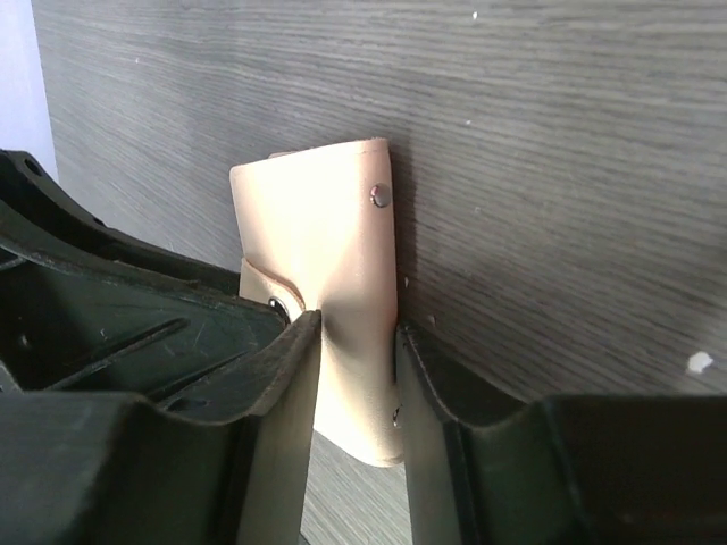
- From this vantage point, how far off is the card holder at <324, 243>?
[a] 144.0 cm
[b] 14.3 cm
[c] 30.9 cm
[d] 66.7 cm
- [b]
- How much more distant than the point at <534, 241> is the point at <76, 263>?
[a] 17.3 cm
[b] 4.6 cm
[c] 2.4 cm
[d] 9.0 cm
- [c]
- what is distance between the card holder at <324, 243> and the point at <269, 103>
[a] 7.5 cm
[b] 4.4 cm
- [a]
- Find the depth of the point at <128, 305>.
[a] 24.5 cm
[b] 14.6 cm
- [b]
